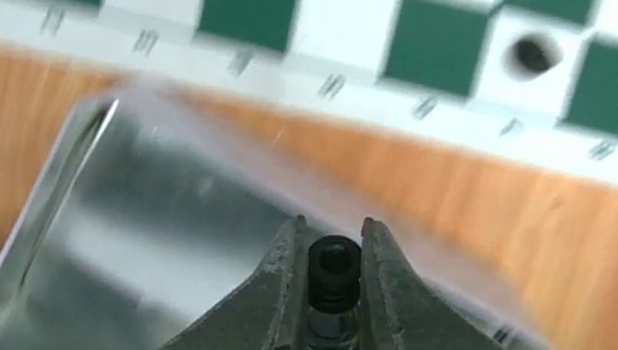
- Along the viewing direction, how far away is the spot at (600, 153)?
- 0.260 m.
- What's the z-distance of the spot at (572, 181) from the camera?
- 0.265 m.
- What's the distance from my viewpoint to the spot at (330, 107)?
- 0.260 m.
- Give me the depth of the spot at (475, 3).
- 0.247 m.
